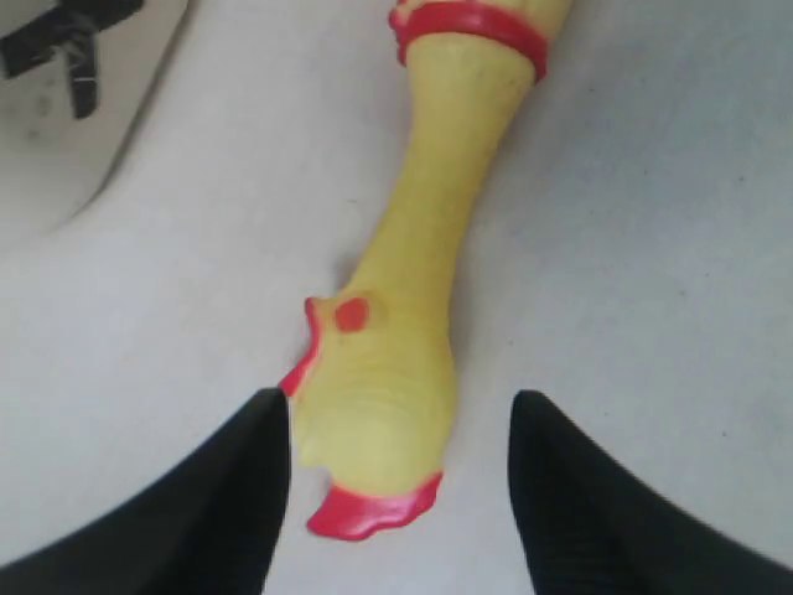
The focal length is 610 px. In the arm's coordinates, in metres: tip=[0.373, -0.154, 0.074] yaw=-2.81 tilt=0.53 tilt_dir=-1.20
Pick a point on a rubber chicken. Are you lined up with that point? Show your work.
Rubber chicken: at (373, 387)
Where the gripper would land: (405, 416)
Offset right in the image ≈ -0.009 m
Offset up in the image ≈ 0.008 m
Image right, in the arm's axes = (cos(yaw), sin(yaw)) = (cos(-2.81), sin(-2.81)) = (-0.946, -0.326)
Image up, in the arm's axes = (-sin(yaw), cos(yaw)) = (0.326, -0.946)
Move = offset right × image right + offset up × image up = -0.009 × (-0.946, -0.326) + 0.008 × (0.326, -0.946) = (0.011, -0.005) m
New position = tip + move = (0.373, -0.154) + (0.011, -0.005) = (0.384, -0.159) m
Distance to move = √(0.011² + (-0.005)²) = 0.012 m
Lined up (within 0.02 m)? 0.012 < 0.02, so yes
